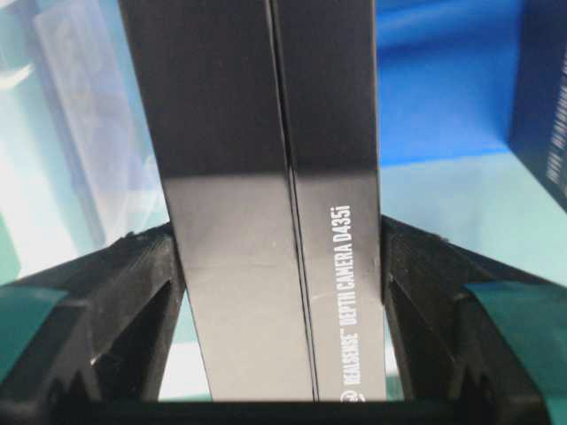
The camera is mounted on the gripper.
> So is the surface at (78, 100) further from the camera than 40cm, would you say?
No
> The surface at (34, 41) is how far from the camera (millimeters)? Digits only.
197
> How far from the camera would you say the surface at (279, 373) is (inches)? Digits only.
6.0
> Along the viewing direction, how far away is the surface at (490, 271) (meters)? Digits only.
0.112
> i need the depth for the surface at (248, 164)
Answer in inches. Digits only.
4.9
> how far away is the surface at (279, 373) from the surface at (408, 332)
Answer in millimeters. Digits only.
38
